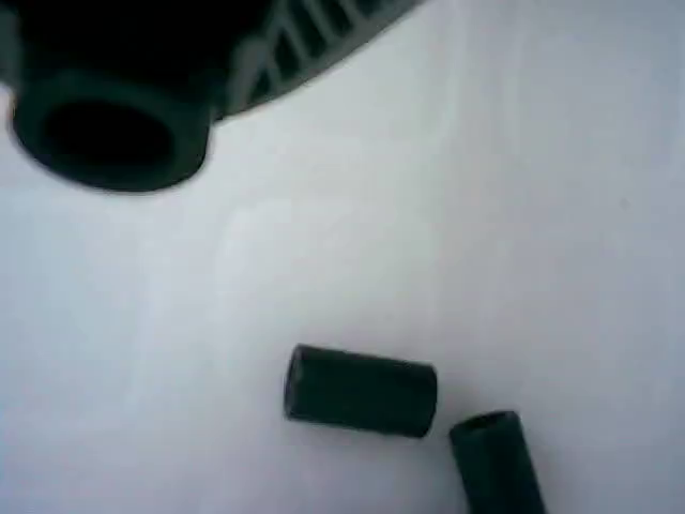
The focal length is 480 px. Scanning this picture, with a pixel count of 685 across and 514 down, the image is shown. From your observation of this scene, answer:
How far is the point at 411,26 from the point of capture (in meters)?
0.267

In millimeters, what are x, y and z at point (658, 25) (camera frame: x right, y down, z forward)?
(177, -123, 265)

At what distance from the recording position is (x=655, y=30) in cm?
26.5

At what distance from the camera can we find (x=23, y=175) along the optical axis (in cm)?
27.7

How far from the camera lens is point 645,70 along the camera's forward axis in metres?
0.267

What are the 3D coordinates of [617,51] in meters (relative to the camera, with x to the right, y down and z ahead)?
(0.154, -0.108, 0.266)

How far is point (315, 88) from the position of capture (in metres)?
0.269

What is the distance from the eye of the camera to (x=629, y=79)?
0.876 ft

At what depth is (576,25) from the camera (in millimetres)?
265

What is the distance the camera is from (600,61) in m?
0.267
